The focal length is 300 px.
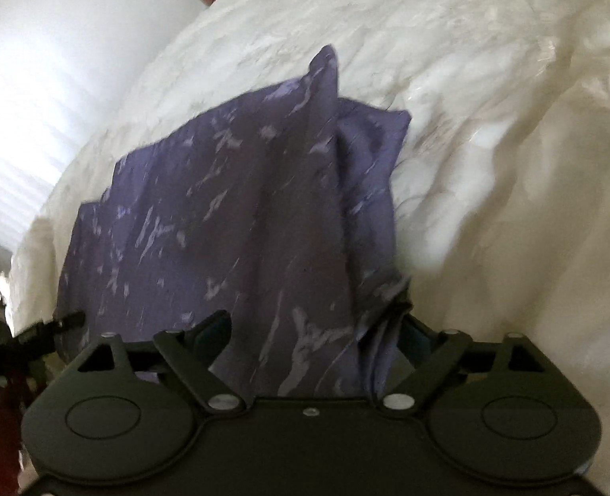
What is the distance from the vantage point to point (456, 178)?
16.5 cm

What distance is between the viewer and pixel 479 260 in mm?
142

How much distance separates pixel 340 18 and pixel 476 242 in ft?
1.184

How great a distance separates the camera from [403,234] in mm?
170

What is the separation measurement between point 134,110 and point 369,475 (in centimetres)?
79.2

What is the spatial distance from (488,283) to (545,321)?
3.9 centimetres

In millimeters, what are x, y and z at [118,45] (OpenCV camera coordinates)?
(-1024, -1097, 1080)

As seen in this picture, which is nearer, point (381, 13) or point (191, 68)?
point (381, 13)

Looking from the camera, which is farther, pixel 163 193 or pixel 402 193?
pixel 163 193

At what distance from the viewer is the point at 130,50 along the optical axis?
1152 mm

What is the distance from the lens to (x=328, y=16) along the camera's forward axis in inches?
13.19

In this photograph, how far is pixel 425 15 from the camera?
24.0 centimetres

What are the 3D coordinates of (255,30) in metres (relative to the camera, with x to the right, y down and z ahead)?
(-0.094, -0.403, 0.435)

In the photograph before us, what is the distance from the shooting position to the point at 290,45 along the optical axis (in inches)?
13.20

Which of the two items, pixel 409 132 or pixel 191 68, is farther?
pixel 191 68

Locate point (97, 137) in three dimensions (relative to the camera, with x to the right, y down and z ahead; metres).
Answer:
(-0.615, -0.328, 0.674)

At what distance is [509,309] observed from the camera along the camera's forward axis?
0.123 meters

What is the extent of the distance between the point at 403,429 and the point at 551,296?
0.411 ft

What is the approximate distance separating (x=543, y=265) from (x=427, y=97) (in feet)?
0.508

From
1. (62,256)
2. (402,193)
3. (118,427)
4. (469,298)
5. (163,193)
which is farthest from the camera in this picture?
(62,256)

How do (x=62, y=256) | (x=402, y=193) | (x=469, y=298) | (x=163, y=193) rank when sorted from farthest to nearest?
(x=62, y=256)
(x=163, y=193)
(x=402, y=193)
(x=469, y=298)

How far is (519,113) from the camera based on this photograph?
153 mm

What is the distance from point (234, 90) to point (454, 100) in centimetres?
27.6
